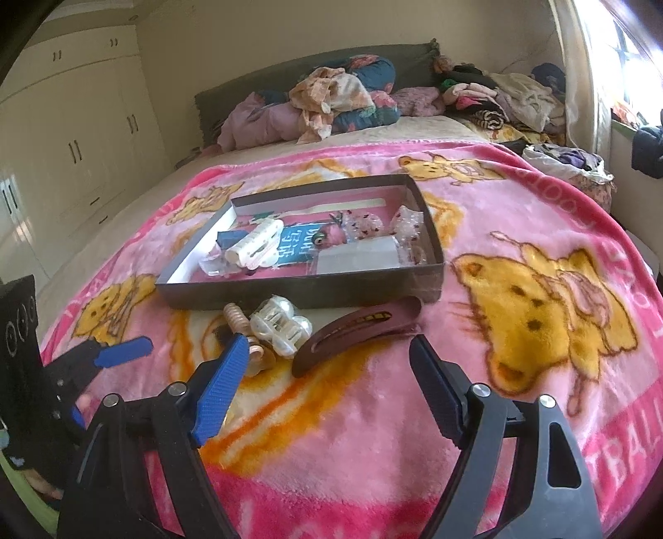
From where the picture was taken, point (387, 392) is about 16cm away.
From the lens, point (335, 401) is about 16cm away.
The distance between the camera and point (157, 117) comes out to 200cm.
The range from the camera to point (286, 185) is 52cm.
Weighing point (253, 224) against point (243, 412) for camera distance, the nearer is point (243, 412).
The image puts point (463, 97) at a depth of 110cm.
